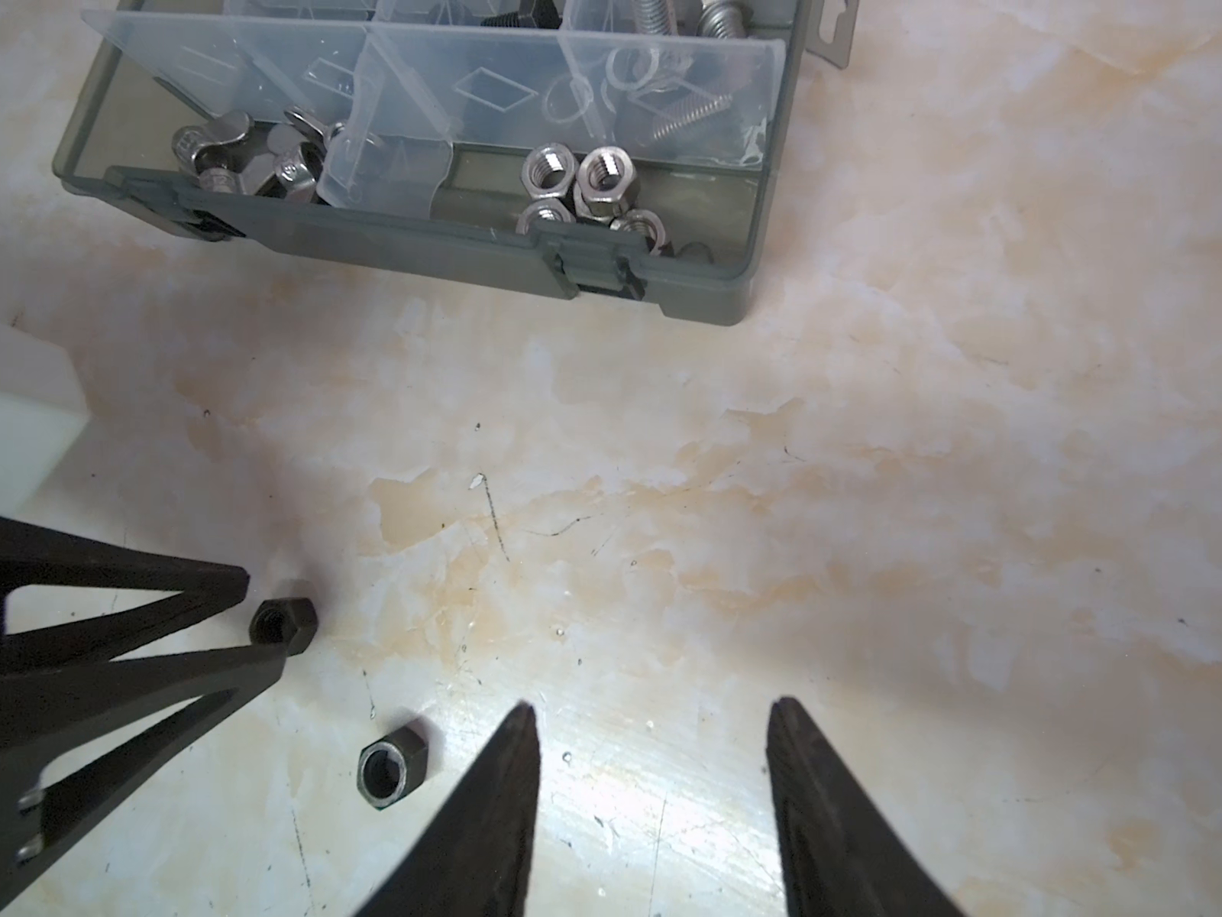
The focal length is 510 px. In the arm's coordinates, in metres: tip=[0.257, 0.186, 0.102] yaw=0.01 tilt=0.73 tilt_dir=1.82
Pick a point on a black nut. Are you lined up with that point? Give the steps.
Black nut: pixel (395, 759)
Where the gripper would land if lowered straight down: (703, 653)
Offset right in the picture ~ -0.114 m
Offset up in the picture ~ -0.038 m
Picture right, in the arm's axes = (cos(yaw), sin(yaw)) = (cos(0.01), sin(0.01)) = (1.000, 0.010)
Picture up, in the arm's axes = (-sin(yaw), cos(yaw)) = (-0.010, 1.000)
Move = offset right * picture right + offset up * picture up = -0.114 * (1.000, 0.010) + (-0.038) * (-0.010, 1.000) = (-0.114, -0.039) m
New position = tip + move = (0.257, 0.186) + (-0.114, -0.039) = (0.143, 0.147) m
Length of the move = sqrt((-0.114)**2 + (-0.039)**2) = 0.120 m
Lined up (within 0.02 m)? 0.120 >= 0.02, so no
